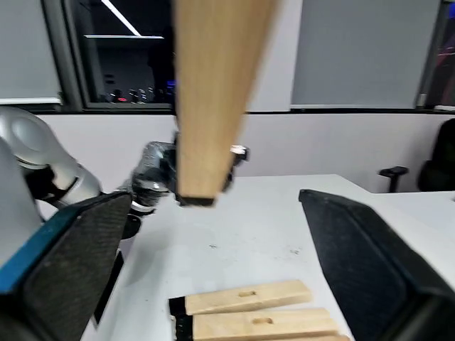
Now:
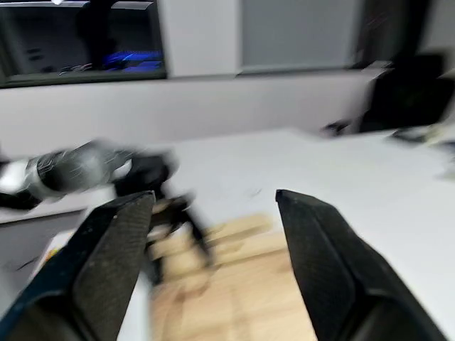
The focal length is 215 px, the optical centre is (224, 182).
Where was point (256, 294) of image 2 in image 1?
out of view
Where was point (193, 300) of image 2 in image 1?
out of view
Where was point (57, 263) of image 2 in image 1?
on the gripper
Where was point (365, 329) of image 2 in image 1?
on the gripper
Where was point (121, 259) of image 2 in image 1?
on the gripper
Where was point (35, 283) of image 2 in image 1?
on the gripper
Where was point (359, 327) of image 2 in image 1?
on the gripper
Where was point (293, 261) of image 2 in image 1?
on the gripper
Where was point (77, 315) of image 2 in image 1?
on the gripper
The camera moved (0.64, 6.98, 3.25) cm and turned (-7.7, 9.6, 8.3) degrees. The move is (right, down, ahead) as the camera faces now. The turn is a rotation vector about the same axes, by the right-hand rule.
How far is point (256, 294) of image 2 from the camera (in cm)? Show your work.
Match in image 1: out of view, so can't triangulate
Estimated depth: about 23.2 cm
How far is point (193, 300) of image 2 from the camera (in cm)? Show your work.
Match in image 1: out of view, so can't triangulate
Estimated depth: about 23.2 cm
